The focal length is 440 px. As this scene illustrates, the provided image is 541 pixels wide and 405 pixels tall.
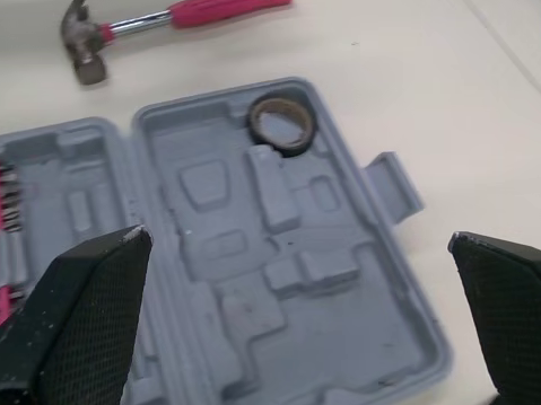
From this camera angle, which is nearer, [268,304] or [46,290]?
[46,290]

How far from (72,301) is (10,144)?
0.728 feet

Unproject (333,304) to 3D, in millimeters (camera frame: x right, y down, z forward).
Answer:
(34, 55, 236)

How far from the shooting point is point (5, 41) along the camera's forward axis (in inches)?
12.26

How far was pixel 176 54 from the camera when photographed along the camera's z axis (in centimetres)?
32.0

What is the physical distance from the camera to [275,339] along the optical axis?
224mm

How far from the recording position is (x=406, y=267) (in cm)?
23.3

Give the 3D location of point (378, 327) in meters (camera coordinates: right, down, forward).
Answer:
(0.057, 0.067, 0.233)

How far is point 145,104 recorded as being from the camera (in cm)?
29.5

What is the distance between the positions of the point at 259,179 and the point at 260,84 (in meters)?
0.068

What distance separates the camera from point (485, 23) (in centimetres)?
37.8

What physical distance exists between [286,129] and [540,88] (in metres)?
0.217

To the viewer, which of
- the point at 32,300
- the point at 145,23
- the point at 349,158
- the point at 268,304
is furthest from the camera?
the point at 145,23

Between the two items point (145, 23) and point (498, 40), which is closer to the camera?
point (145, 23)

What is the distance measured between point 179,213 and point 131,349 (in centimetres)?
17.0

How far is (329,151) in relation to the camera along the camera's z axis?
27.4cm

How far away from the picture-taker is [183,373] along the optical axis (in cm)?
19.7

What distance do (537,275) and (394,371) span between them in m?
0.168

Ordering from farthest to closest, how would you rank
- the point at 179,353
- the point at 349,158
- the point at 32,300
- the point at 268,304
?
the point at 349,158
the point at 268,304
the point at 179,353
the point at 32,300

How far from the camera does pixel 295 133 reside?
280 mm

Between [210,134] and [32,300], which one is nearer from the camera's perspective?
[32,300]

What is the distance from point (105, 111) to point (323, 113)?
0.465 feet

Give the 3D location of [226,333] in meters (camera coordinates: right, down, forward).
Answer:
(-0.022, 0.063, 0.212)
